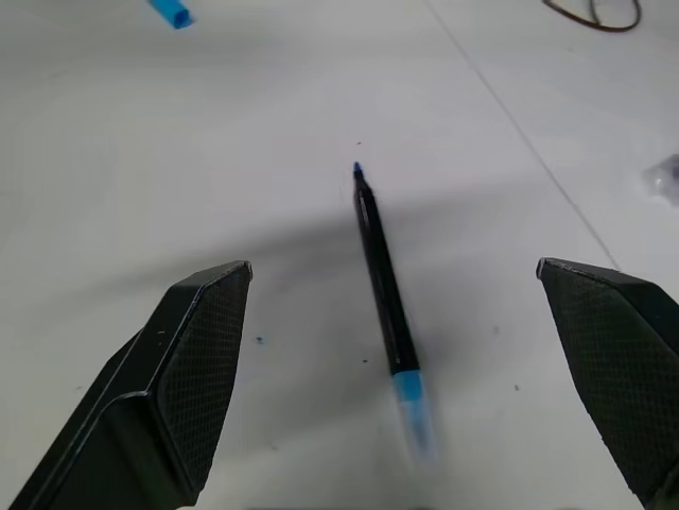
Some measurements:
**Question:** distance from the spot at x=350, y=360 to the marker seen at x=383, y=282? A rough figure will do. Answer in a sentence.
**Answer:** The marker seen at x=383, y=282 lies at a distance from the spot at x=350, y=360 of about 42 millimeters.

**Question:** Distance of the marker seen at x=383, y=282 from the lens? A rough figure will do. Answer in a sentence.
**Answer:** The distance between the lens and the marker seen at x=383, y=282 is 197 millimeters.

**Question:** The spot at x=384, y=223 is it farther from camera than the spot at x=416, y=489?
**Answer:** yes

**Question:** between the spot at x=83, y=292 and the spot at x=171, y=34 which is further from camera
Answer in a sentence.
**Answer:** Depth comparison of the spot at x=83, y=292 and the spot at x=171, y=34: the farther is the spot at x=171, y=34.

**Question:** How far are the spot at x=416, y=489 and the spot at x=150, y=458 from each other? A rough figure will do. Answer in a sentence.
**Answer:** Taking depth into account, the spot at x=416, y=489 and the spot at x=150, y=458 are 127 millimeters apart.

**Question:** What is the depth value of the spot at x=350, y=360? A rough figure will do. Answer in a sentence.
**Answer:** The spot at x=350, y=360 appears at a camera distance of 175 millimeters.

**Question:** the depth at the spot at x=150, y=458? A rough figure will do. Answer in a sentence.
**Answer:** From the lens, the spot at x=150, y=458 is about 61 millimeters away.

